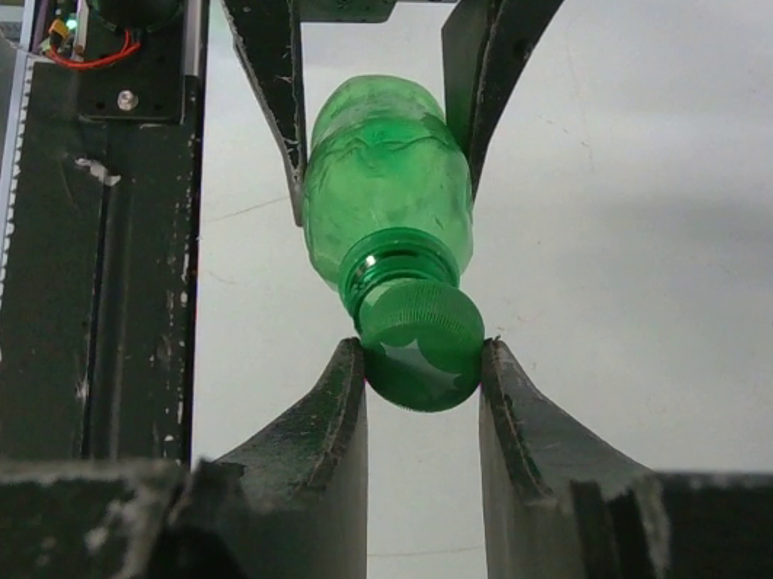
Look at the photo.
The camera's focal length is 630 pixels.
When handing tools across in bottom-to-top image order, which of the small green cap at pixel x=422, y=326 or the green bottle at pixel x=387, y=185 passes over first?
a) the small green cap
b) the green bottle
a
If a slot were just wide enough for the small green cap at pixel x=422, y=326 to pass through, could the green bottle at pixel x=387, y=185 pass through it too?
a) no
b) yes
a
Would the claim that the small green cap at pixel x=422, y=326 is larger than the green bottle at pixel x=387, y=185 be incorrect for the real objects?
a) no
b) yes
b
